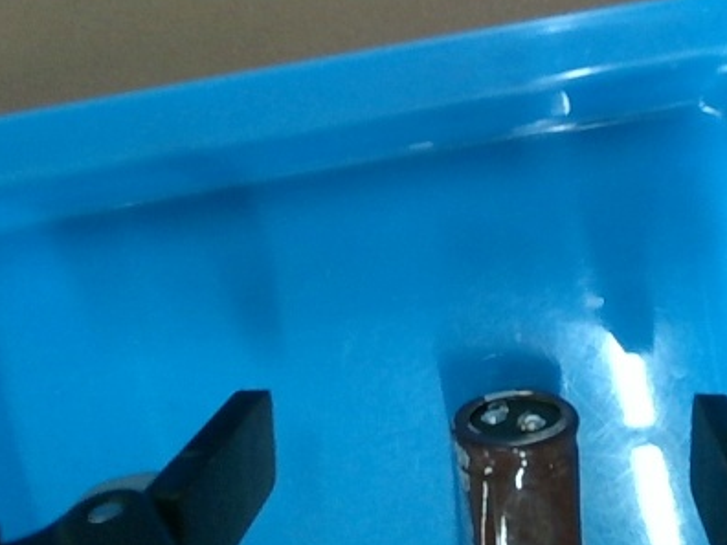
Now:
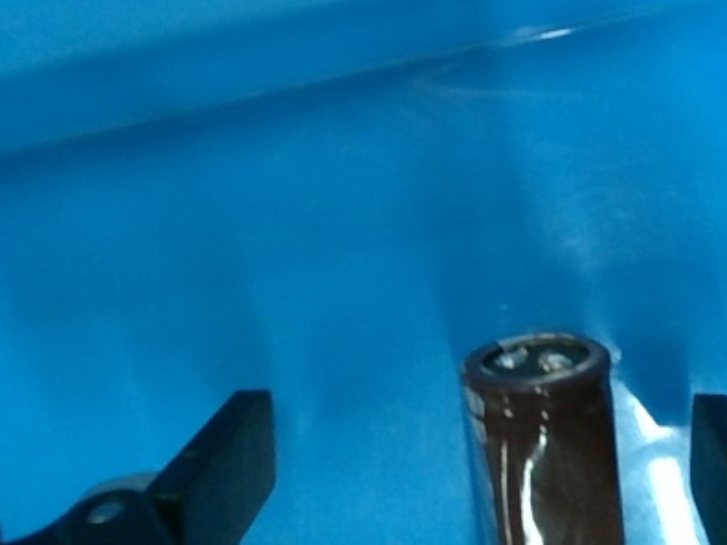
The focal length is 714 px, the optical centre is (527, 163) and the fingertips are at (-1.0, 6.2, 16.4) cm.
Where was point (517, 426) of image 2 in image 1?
[496, 479]
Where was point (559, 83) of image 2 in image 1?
[552, 174]
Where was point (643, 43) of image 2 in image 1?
[625, 145]
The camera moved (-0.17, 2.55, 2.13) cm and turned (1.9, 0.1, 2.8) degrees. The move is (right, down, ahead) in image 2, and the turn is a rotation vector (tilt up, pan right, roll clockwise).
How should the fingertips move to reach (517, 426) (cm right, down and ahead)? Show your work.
Match in image 1: (496, 479)
Lens distortion: small
Corrected for the turn = (496, 479) rotated by (-1.9, -0.1, -2.8) degrees = (511, 509)
Disparity in y = 509 - 426 = 83 px
Pixels from centre = 509 - 163 = 346 px
Depth = (focal length · move down - pixels from centre · move ahead) / disparity = (714 · 2.55 - 346 · 2.13) / 83 = (1820.7 - 736.98) / 83 = 1083.72 / 83 = 13.1 cm
Right of the camera = (x - centre x) · depth / focal length = (517 - 527) · 13.1 / 714 = -0.2 cm
Down from the camera = (y - centre y) · depth / focal length = (426 - 163) · 13.1 / 714 = 4.8 cm
From the fingertips = (right, down, depth) - fingertips = (-0.2, 4.8, 13.1) - (-1.0, 6.2, 16.4) = (0.8, -1.4, -3.3) cm
Between the fingers? maybe
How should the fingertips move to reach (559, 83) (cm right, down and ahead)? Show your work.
Match in image 1: (552, 174)
Lens distortion: small
Corrected for the turn = (552, 174) rotated by (-1.9, -0.1, -2.8) degrees = (552, 196)
Disparity in y = 196 - 83 = 113 px
Pixels from centre = 196 - 163 = 33 px
Depth = (focal length · move down - pixels from centre · move ahead) / disparity = (714 · 2.55 - 33 · 2.13) / 113 = (1820.7 - 70.29) / 113 = 1750.41 / 113 = 15.5 cm
Right of the camera = (x - centre x) · depth / focal length = (559 - 527) · 15.5 / 714 = 0.7 cm
Down from the camera = (y - centre y) · depth / focal length = (83 - 163) · 15.5 / 714 = -1.7 cm
From the fingertips = (right, down, depth) - fingertips = (0.7, -1.7, 15.5) - (-1.0, 6.2, 16.4) = (1.7, -7.9, -0.9) cm
Between the fingers? no
